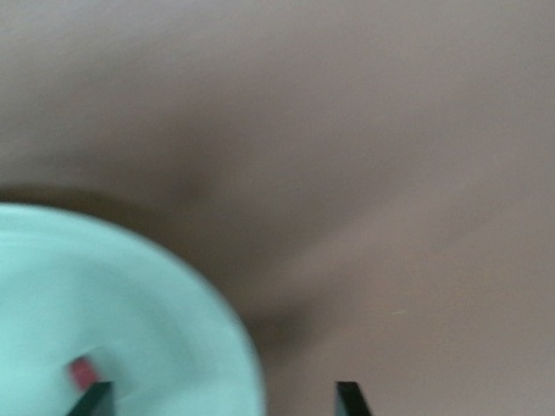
What distance is the green plate seen at (7,326) from the camera at?
17.4 cm.
How far does the camera sit from the spot at (182,17)?
17.0 cm.
Is it the case that the spot at (287,32) is closer to the camera than the spot at (342,205)? Reply YES or NO.
YES.
How far does the camera sit from the spot at (476,386)?
26.9 cm.
Find the depth of the spot at (349,401).
13.8 cm.
What's the as-the-crow-flies distance from the green plate seen at (7,326) to the spot at (349,401)?
13.0 cm.
Find the distance between the spot at (476,386) and the spot at (190,183).
20.1 cm.
Estimate the camera's range to the spot at (222,57).
17.8 cm.
